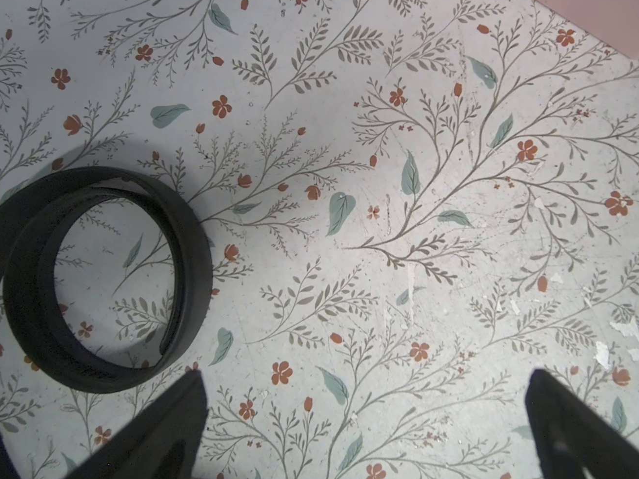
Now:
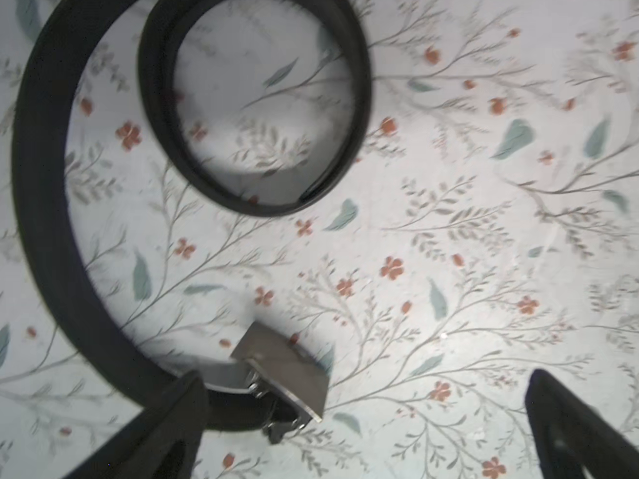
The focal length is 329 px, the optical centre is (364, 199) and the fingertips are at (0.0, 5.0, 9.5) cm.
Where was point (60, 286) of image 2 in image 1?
out of view
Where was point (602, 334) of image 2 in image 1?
[506, 346]
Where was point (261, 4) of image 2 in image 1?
[103, 209]
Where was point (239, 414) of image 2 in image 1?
out of view
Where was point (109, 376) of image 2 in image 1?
out of view
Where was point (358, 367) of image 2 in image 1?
out of view
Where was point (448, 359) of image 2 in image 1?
[368, 439]
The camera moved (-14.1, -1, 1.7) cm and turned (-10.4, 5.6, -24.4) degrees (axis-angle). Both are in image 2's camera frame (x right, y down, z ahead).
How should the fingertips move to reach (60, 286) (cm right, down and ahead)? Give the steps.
Same point in image 1: out of view, so can't triangulate
Estimated depth ≈ 20.6 cm
Right of the camera ≈ -19.1 cm
Down from the camera ≈ 5.1 cm
From the fingertips = (right, down, depth) - fingertips = (-19.1, 5.1, 20.6) - (0.0, 5.0, 9.5) = (-19.1, 0.1, 11.1) cm
Between the fingers? no
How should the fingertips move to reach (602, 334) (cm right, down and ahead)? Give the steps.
Same point in image 1: (506, 346)
Lens distortion: small
With the camera's turn undone = (506, 346) rotated by (10.4, -5.6, 24.4) degrees = (408, 311)
Parallax in x = 408 - 602 = -194 px
Pixels from centre = 408 - 364 = 44 px
Depth = (focal length × move right - pixels from centre × move ahead) / parallax = (329 × (-14.1) - 44 × 1.7) / (-194) = (-4638.9 - 74.8) / (-194) = -4713.7 / (-194) = 24.3 cm
Right of the camera ≈ 17.7 cm
Down from the camera ≈ 9.3 cm
From the fingertips = (right, down, depth) - fingertips = (17.7, 9.3, 24.3) - (0.0, 5.0, 9.5) = (17.7, 4.3, 14.8) cm
Between the fingers? no
